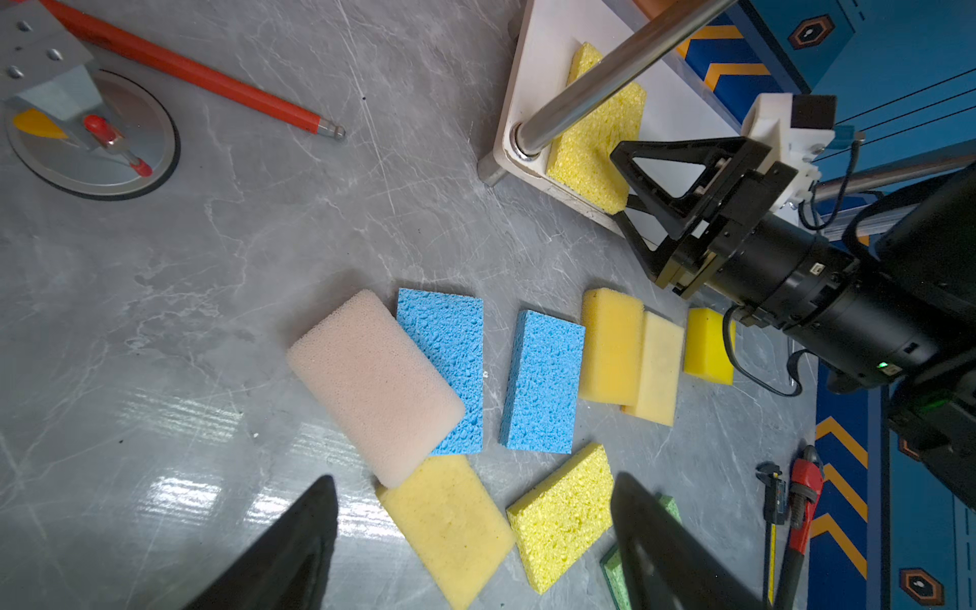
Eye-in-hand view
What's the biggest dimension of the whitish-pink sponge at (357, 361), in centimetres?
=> Probably 11 cm.
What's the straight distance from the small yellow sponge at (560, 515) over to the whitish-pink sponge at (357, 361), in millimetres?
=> Around 243 mm, point to point.
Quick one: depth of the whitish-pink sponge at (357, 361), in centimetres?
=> 23 cm or so.
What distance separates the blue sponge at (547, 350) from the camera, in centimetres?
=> Close to 33 cm.
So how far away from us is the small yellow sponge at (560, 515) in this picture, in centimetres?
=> It's about 33 cm away.
